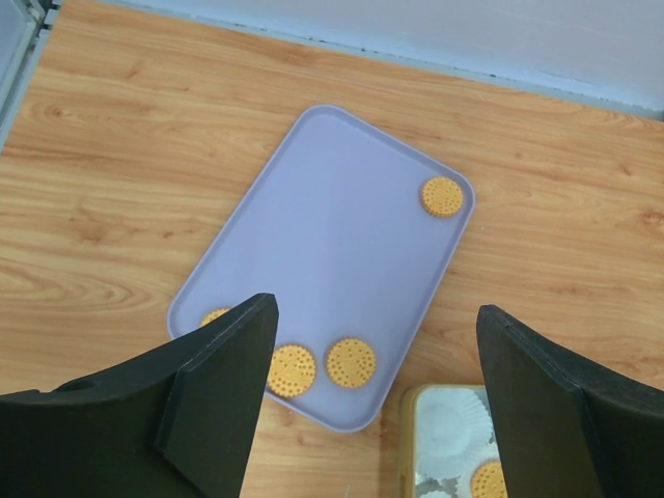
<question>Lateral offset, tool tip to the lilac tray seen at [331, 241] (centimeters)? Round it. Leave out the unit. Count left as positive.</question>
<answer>5</answer>
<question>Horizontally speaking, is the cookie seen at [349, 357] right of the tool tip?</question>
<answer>No.</answer>
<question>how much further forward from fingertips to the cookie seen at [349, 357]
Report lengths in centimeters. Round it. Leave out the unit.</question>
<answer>12</answer>
